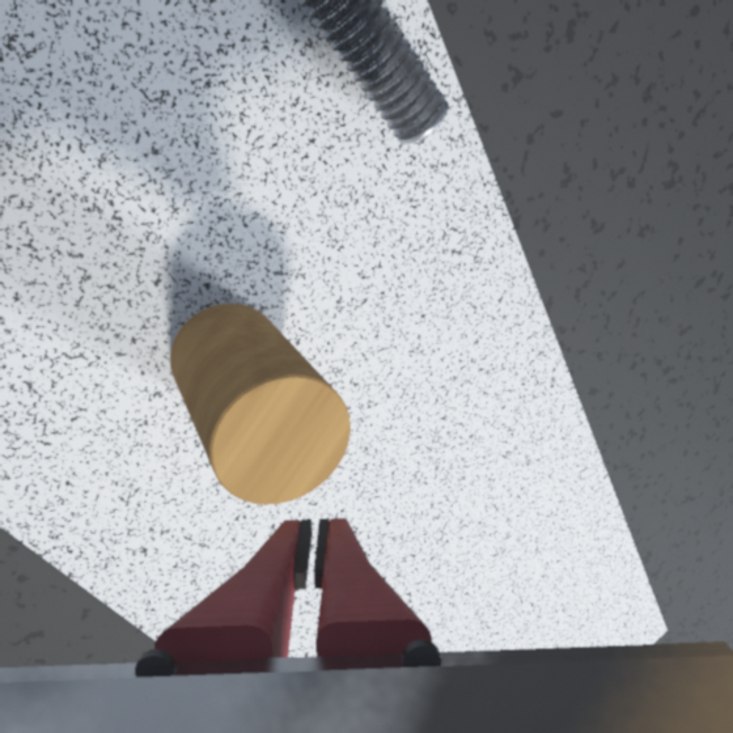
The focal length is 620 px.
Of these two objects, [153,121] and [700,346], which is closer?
[153,121]

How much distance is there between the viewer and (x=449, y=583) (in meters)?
0.32

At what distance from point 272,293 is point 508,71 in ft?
0.38

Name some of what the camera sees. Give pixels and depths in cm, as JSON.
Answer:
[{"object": "cylinder", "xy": [258, 406], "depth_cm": 15.7}]

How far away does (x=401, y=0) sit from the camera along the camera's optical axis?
0.645 ft

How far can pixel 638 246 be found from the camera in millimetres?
286

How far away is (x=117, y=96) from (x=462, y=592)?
0.889ft

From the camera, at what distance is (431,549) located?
0.30 meters

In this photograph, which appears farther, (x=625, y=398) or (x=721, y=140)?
(x=625, y=398)

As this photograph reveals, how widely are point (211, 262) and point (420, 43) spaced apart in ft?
0.33

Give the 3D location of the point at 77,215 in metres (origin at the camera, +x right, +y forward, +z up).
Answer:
(-0.084, 0.181, 0.044)

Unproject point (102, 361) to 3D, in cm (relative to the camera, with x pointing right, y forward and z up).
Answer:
(-8.5, 20.0, 0.1)

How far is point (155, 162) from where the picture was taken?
184 millimetres

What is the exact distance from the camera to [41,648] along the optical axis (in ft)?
0.76

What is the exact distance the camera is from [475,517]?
11.99 inches

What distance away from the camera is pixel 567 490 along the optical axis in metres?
0.33

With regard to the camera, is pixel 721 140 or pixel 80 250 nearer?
pixel 80 250

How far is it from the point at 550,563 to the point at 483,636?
5.5cm
